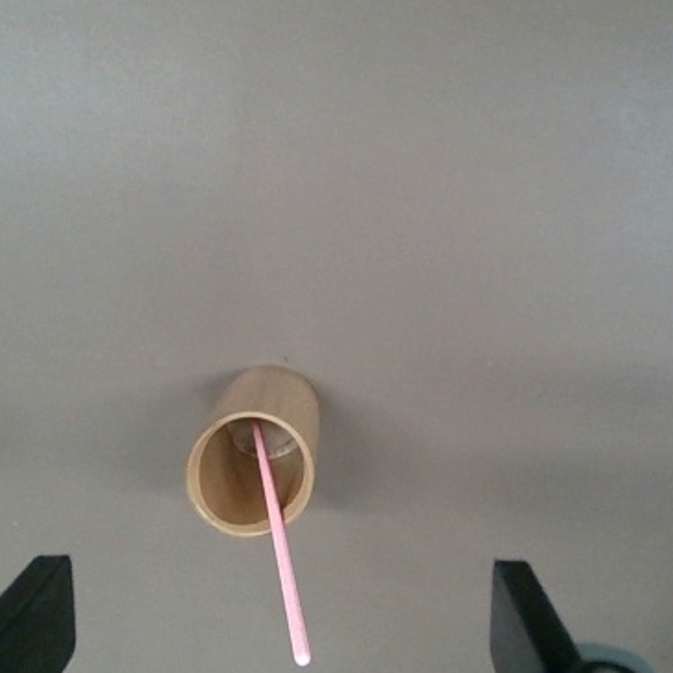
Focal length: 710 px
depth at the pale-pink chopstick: 37.3 centimeters
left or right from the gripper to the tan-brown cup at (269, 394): left
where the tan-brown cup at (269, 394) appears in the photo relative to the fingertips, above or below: above
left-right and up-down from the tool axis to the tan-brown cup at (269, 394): left 3.2 centimeters / down 3.0 centimeters
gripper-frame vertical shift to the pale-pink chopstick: down 13.1 centimeters
